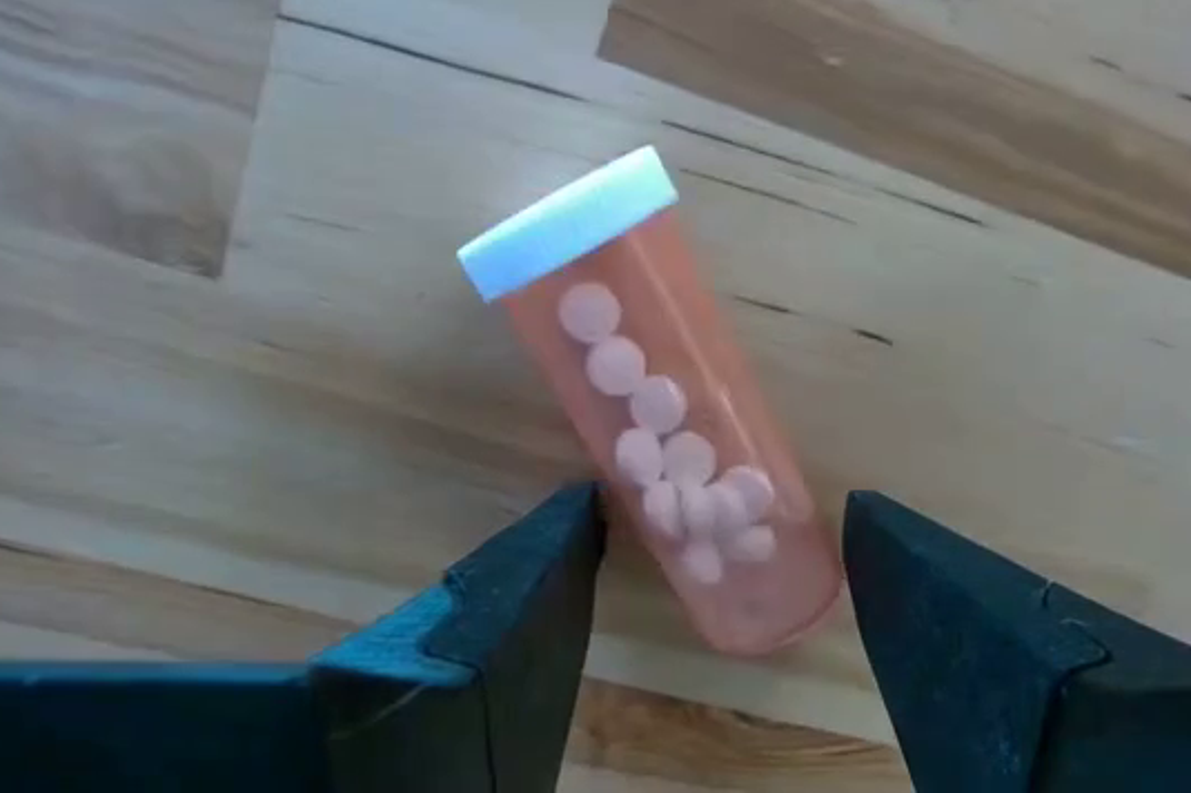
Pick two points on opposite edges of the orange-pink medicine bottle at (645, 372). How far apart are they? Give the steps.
Real span ≈ 6.9 cm
Opposite edges: (550, 193), (788, 640)
Span in the image = √((788 − 550)² + (640 − 193)²) = 506 px
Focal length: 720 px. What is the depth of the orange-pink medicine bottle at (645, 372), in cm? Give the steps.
Distance from the camera = focal length × real span / span in the image = 720 × 6.9 / 506 = 9.8 cm
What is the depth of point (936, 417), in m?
0.108
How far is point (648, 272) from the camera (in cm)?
9.0
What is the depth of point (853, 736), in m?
0.118
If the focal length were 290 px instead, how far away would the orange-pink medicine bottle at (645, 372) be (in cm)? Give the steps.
Distance from the camera = focal length × real span / span in the image = 290 × 6.9 / 506 = 4.0 cm
